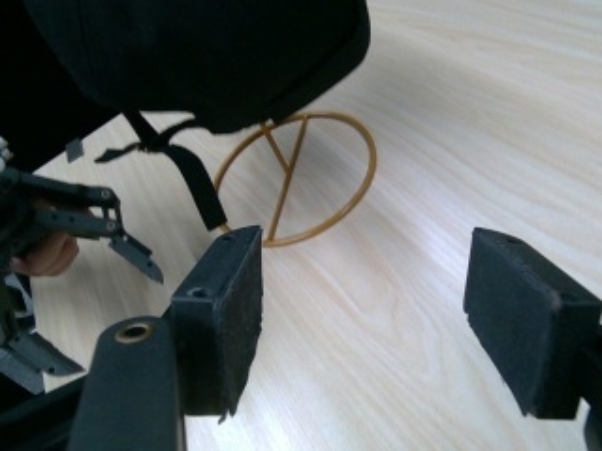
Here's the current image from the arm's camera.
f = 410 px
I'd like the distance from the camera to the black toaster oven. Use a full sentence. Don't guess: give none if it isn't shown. none
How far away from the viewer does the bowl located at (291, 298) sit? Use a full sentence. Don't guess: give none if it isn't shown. none
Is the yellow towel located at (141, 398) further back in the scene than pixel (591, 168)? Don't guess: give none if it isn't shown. none
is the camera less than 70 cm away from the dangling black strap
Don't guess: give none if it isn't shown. Yes.
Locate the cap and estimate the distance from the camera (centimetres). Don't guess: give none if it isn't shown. (207, 57), 20.8 cm
